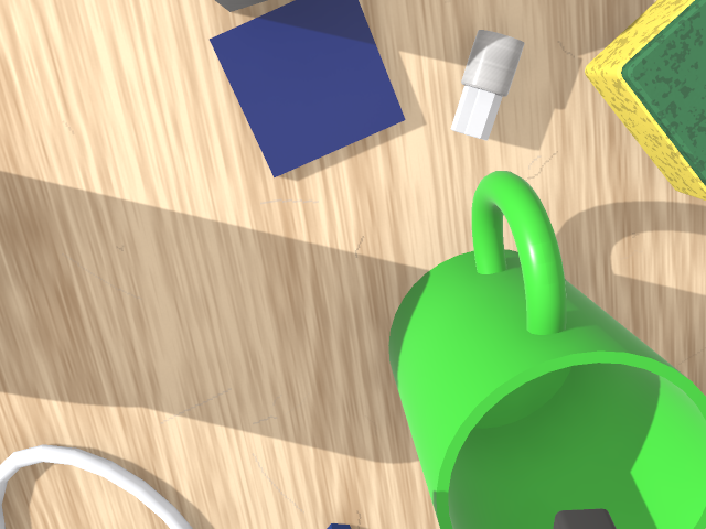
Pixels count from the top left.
(1) Tell me how far into the scene the spot at pixel (487, 432) sits, measured from the camera. In cm, please. Tell me briefly.
Solution: That's 25.5 centimeters.
(2) Which would the camera see as farther away: the plug at (485, 82) or the mug at (553, 418)? Tell me briefly.
Solution: It would be the mug.
(3) I need to know which of the spot at pixel (599, 66) and the spot at pixel (264, 506) is farther from the camera. Tell me briefly.
Solution: Probably the spot at pixel (264, 506).
(4) Checking: how far is the tile at (308, 79) from my camera right now in cm? Tell me briefly.
Solution: I'd say 21.5 centimeters.
(5) Find the distance between the spot at pixel (462, 365) and the camera. In cm, please. Tell me briefly.
Solution: The depth is 17.5 centimeters.
(6) Does the spot at pixel (673, 53) or the spot at pixel (552, 170) sit farther from the camera? Tell me briefly.
Solution: the spot at pixel (552, 170)
(7) What is the Euclidean distance between the plug at (485, 82) and the mug at (553, 418) in cm? Tell me briefly.
Solution: roughly 12.5 centimeters
(8) Could you tell me how far apart the spot at pixel (599, 66) and the tile at (308, 79) really are in cm? Tell me briefly.
Solution: That's roughly 9.3 centimeters.
